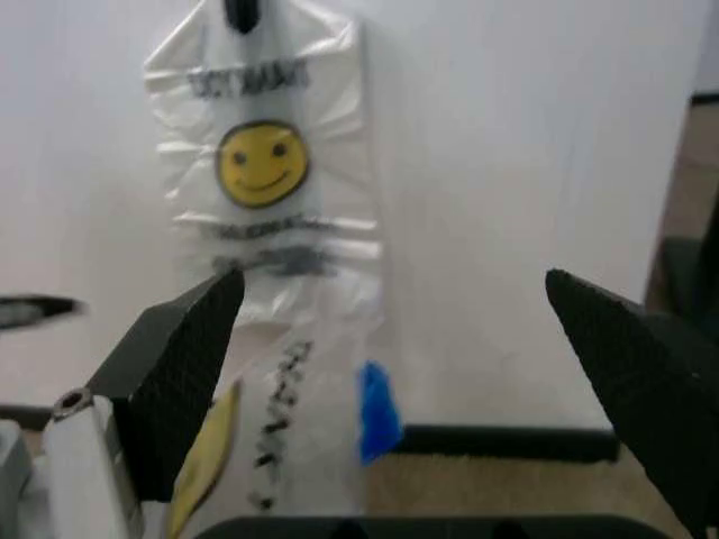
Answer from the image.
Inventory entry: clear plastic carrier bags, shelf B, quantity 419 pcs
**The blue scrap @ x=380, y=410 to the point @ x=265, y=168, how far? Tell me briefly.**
About 27.7cm, straight-line.

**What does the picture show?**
A gripper's dark fingers are open over a white surface with clear plastic bags, one printed with a yellow smiley face, and a small blue item near the edge.

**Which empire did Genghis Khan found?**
The Mongol Empire

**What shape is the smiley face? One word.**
Round

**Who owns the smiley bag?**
I can't tell from the photo who owns it.

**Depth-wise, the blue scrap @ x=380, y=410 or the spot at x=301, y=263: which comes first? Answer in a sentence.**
The blue scrap @ x=380, y=410 is nearer.

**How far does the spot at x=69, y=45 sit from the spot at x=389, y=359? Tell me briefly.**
Around 56.7cm.

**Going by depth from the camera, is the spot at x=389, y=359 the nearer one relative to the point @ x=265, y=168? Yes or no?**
No.

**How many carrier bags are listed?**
The entry lists 419 pcs.

